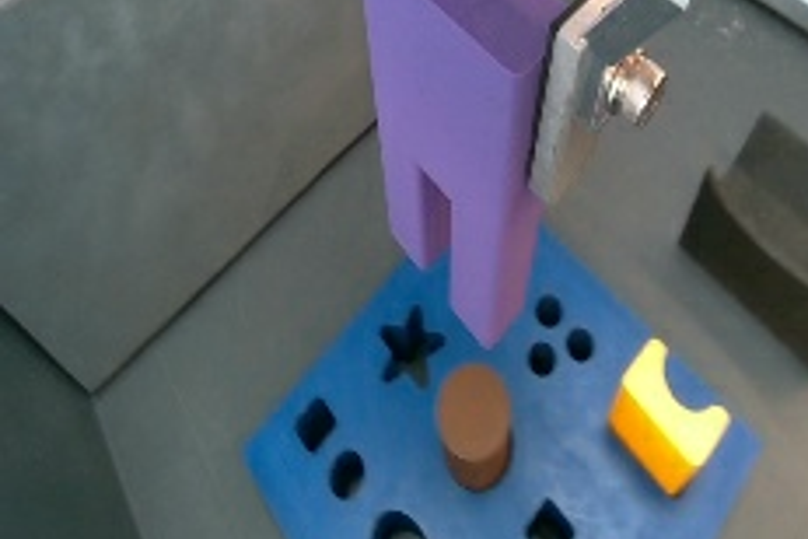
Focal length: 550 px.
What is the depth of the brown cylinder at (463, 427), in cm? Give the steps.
True span ≈ 3.8 cm
Edges: (438, 427), (508, 427)
Apparent span = 508 − 438 = 70 px
Depth = focal length × true span / apparent span = 550 × 3.8 / 70 = 29.9 cm
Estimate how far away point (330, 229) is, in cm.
47.7
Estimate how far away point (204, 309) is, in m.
0.454
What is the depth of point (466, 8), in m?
0.121
